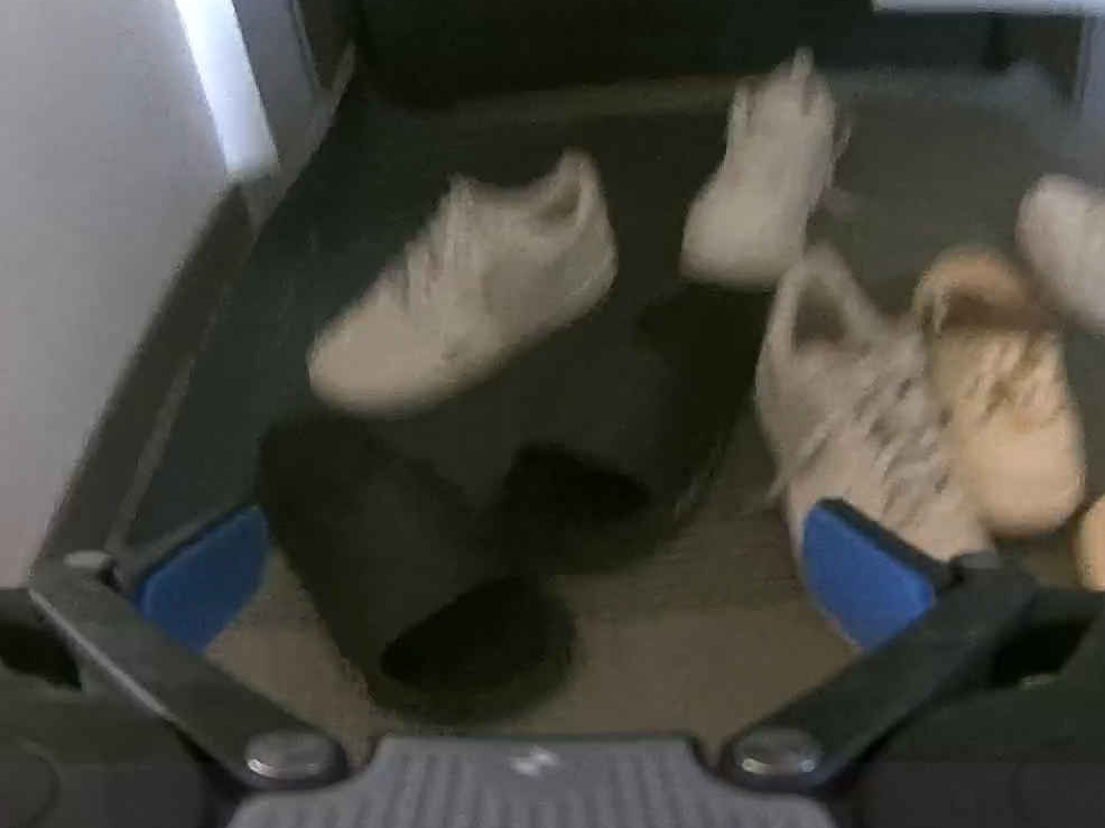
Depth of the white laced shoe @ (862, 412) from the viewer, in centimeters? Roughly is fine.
46

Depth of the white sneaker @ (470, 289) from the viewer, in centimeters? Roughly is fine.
65

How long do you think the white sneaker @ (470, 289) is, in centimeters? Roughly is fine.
29

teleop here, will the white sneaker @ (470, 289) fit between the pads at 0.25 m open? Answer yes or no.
yes

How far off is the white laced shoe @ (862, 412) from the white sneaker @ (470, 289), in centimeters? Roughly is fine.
32

